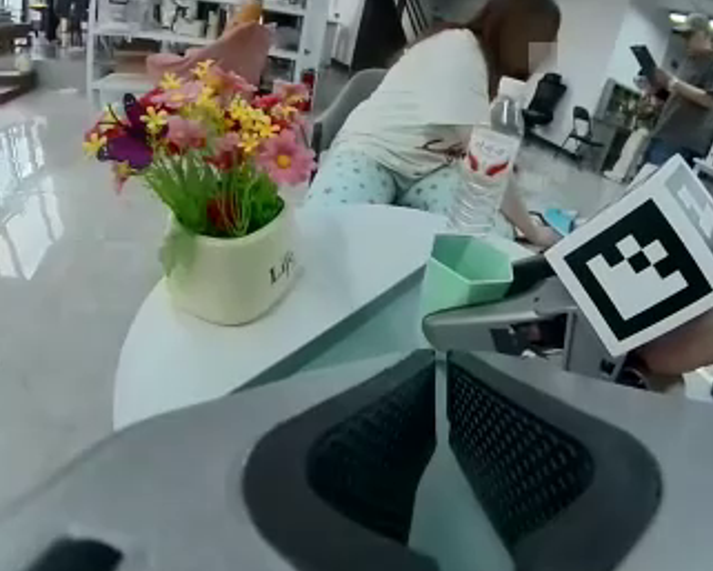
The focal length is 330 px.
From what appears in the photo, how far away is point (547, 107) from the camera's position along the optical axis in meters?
3.590

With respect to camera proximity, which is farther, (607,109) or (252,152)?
(607,109)

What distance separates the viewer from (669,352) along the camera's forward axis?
0.143m

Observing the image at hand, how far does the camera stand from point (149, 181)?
0.710 feet

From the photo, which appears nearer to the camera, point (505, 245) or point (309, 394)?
point (309, 394)

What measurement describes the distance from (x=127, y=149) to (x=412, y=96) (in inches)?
29.00

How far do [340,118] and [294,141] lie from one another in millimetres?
827

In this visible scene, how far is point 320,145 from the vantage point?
35.38 inches

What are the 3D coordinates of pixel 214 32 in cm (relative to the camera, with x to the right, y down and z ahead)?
(-133.1, -201.2, 231.0)

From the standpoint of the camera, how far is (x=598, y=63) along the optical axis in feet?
9.321

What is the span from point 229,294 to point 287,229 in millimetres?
72

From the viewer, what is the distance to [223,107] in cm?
20.0

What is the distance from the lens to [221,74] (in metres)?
0.220

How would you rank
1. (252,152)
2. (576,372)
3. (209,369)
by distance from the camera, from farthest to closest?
(209,369) > (252,152) > (576,372)

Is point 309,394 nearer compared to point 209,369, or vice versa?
point 309,394

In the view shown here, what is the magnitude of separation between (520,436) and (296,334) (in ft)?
0.755

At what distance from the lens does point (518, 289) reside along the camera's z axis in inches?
9.06

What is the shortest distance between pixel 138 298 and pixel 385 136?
0.996 m

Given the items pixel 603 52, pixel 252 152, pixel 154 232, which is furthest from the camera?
pixel 603 52

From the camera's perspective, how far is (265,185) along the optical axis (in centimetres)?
25.6

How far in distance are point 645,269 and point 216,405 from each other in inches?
6.42

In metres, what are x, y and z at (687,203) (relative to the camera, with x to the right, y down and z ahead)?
(0.143, -0.027, 0.100)

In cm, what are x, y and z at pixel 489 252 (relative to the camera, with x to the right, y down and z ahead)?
(10.4, -2.3, 25.2)
